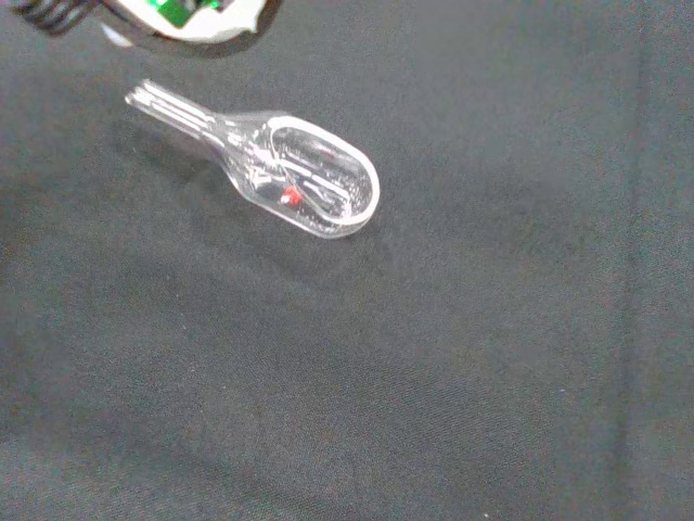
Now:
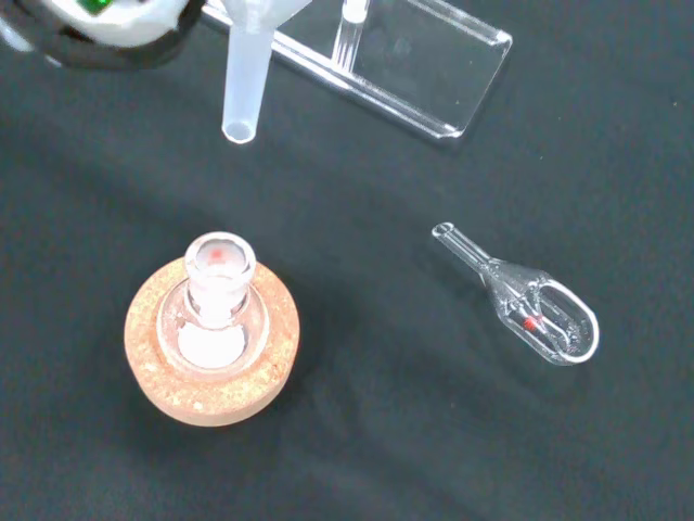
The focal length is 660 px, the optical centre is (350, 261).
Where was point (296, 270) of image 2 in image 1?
out of view
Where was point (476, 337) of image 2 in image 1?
[215, 227]
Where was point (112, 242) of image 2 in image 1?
out of view
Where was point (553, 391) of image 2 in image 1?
[337, 276]
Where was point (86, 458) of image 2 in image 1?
out of view
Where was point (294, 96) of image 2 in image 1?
out of view
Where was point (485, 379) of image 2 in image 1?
[234, 280]
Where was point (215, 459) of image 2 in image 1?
out of view
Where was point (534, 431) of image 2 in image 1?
[314, 334]
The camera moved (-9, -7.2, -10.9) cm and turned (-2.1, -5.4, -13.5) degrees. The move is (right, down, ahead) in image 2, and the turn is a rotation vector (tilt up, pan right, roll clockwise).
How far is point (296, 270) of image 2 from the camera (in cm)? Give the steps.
In image 1: out of view, so can't triangulate
Depth ≈ 35.7 cm
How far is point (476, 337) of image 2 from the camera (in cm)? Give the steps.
In image 1: (215, 227)
Lens distortion: small
Corrected for the turn = (215, 227) rotated by (2.1, 5.4, 13.5) degrees = (292, 180)
Disparity in x = 292 − 476 = -184 px
Pixels from centre = 292 − 350 = -58 px
Depth = (focal length × move right − pixels from centre × move ahead) ÷ disparity = (660 × (-9) − (-58) × (-10.9)) ÷ (-184) = (-5940 − 632.2) ÷ (-184) = -6572.2 ÷ (-184) = 35.7 cm
